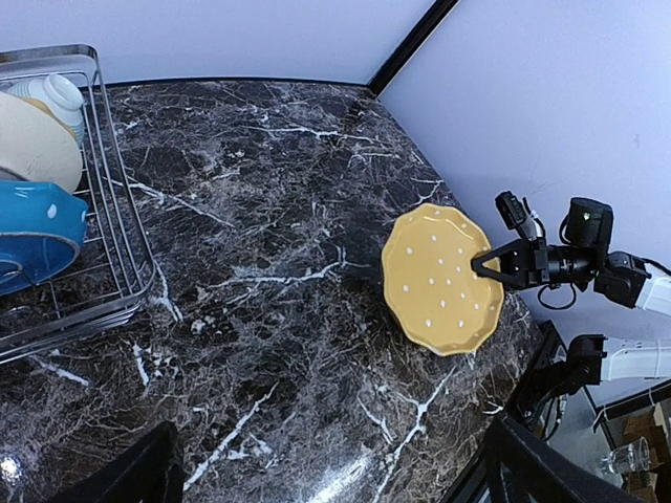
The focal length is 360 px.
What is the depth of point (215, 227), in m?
0.40
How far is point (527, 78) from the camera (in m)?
0.61
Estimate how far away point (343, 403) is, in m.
0.37
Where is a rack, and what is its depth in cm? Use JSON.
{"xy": [99, 292], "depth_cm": 29.6}
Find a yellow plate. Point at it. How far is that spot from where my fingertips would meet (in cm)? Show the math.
Where the fingertips would meet: at (335, 443), depth ≈ 9.2 cm
Yellow plate: at (446, 308), depth ≈ 43.1 cm
Ahead = object depth - fingertip depth = 43.1 - 9.2 = 33.9 cm
Right of the fingertips ≈ 14.7 cm
Down from the fingertips ≈ 1.6 cm
Straight-line distance = √(ahead² + right² + down²) = √(33.9² + 14.7² + 1.6²) = 37.0 cm
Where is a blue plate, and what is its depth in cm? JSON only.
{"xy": [43, 220], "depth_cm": 15.3}
